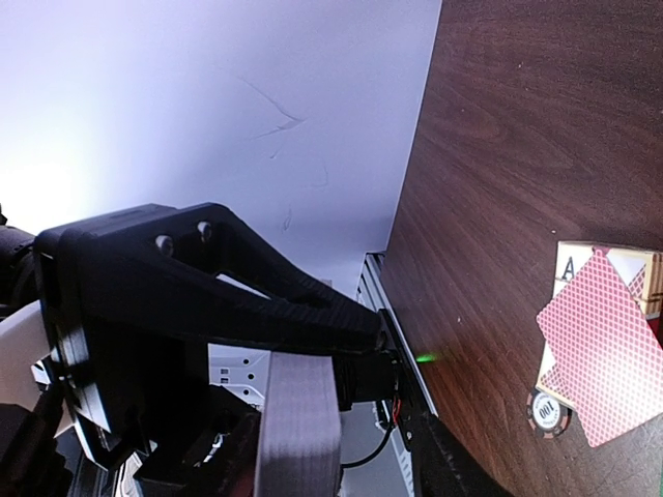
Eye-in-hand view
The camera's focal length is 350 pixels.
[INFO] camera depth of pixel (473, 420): 27 centimetres
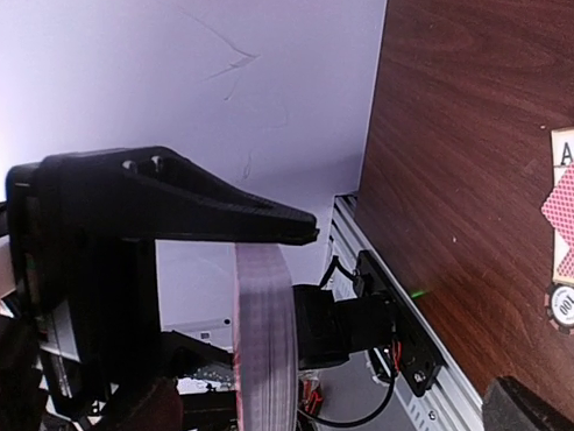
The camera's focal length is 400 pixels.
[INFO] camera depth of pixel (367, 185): 50 centimetres
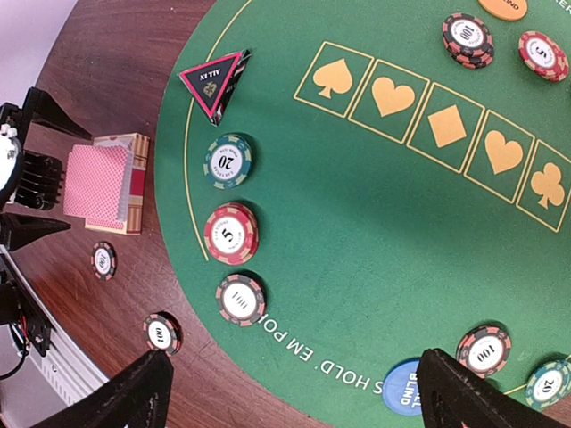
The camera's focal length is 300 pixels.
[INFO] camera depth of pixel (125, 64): 28 centimetres
